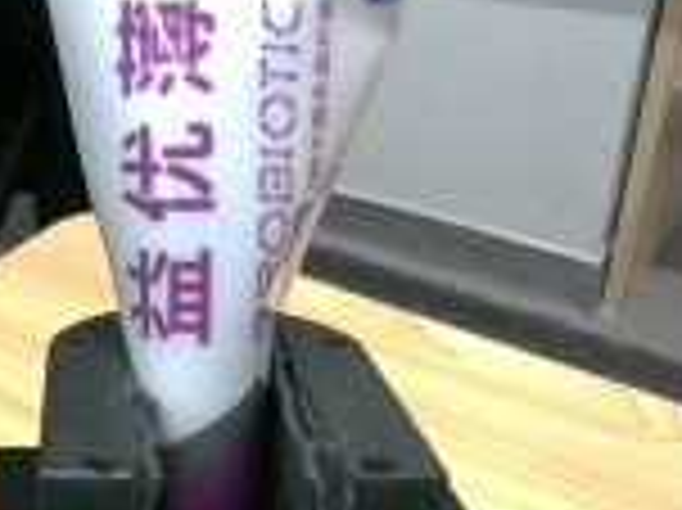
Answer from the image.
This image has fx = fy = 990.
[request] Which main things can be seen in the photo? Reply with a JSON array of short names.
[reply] ["white tube with purple lettering", "black gripper jaws", "wooden table", "grey panel"]
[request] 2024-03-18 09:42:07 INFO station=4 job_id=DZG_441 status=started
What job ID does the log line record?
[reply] The log line records the job ID DZG_441.
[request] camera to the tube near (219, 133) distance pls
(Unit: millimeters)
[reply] 77
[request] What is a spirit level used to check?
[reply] A spirit level is used to check whether a surface is perfectly horizontal or vertical.
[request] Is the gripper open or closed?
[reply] The gripper is closed around an item it is holding.
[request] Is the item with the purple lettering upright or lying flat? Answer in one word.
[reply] Upright
